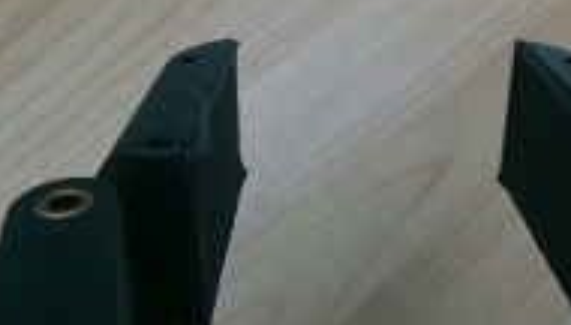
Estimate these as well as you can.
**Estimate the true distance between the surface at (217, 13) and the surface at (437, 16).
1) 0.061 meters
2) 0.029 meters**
1) 0.061 meters

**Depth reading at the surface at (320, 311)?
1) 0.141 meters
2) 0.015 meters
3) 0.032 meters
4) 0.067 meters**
1) 0.141 meters

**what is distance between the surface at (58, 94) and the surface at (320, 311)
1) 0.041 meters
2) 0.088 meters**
2) 0.088 meters

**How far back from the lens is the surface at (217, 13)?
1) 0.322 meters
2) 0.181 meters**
2) 0.181 meters

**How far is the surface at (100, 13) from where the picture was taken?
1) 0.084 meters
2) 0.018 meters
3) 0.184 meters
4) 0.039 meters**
3) 0.184 meters

